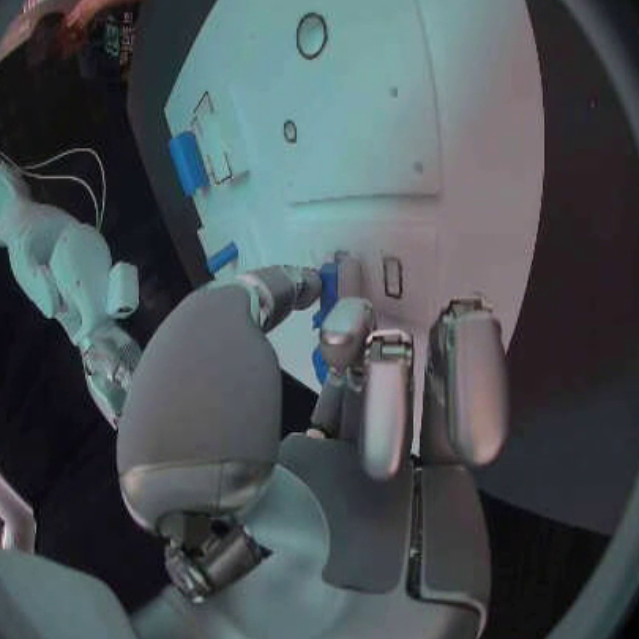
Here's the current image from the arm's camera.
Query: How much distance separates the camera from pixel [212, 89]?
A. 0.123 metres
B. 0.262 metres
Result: A
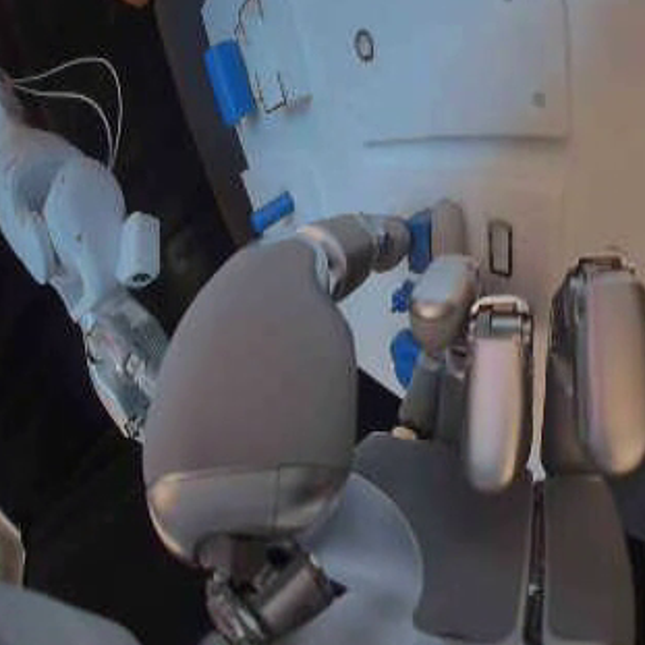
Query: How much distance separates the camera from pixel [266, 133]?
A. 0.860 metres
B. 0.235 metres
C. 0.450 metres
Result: B
